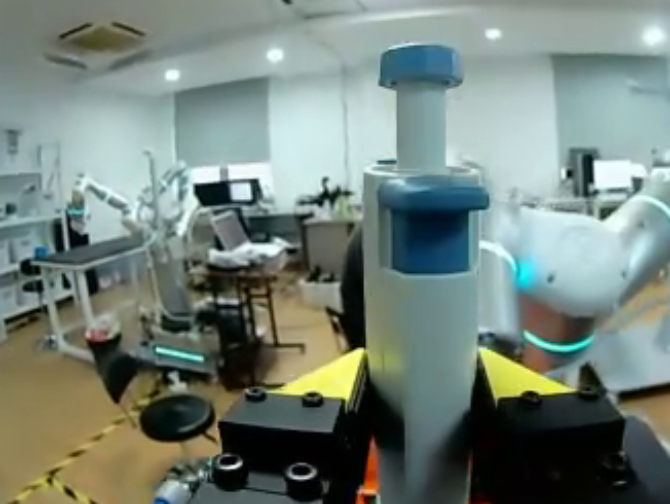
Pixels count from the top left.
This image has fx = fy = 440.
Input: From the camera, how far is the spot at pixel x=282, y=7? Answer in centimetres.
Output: 326.0 centimetres
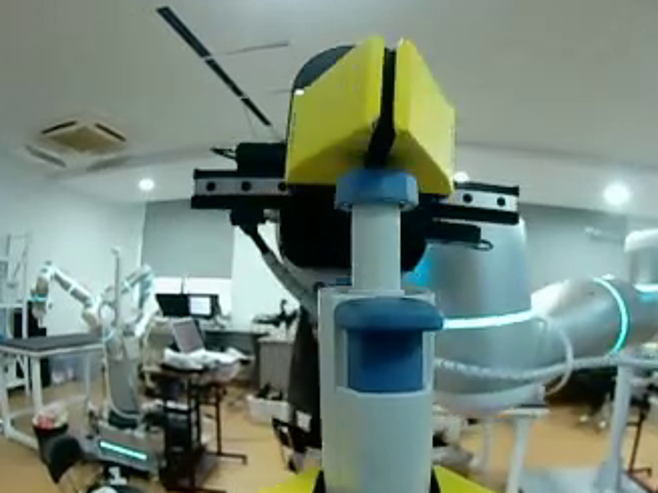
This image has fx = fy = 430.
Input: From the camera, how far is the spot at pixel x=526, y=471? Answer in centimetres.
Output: 224.1 centimetres
